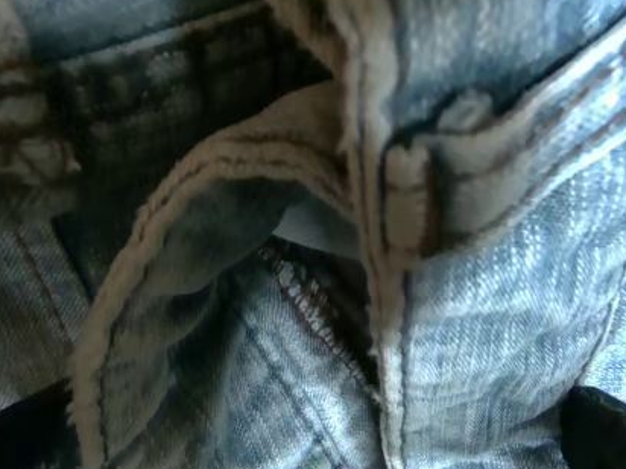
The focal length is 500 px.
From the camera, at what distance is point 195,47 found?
0.080 meters

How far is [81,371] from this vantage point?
3.08 inches

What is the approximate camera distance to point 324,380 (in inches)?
3.80

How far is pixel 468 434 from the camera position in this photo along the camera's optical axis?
0.089 meters

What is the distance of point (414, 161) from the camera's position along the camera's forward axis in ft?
0.202

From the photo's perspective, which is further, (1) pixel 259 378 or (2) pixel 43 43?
(1) pixel 259 378

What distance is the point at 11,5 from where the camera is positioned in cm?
7.5

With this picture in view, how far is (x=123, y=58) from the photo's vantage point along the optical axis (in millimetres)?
78

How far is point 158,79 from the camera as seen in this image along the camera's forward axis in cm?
8.1

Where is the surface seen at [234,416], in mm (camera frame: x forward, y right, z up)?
(98, -15, -36)

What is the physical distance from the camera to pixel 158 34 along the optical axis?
0.257 feet

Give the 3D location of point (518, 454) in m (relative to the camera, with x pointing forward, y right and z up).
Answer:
(0.097, 0.041, -0.044)

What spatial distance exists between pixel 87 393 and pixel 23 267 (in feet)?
0.091

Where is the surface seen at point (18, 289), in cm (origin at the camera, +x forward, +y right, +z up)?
(9.1, -5.3, -1.0)

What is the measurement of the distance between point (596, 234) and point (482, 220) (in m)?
0.022

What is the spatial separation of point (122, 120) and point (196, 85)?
1.3 centimetres

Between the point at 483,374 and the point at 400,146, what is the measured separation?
0.135 ft

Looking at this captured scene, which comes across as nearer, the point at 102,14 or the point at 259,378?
the point at 102,14

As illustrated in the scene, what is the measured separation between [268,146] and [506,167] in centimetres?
3.2

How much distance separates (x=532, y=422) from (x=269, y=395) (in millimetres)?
51
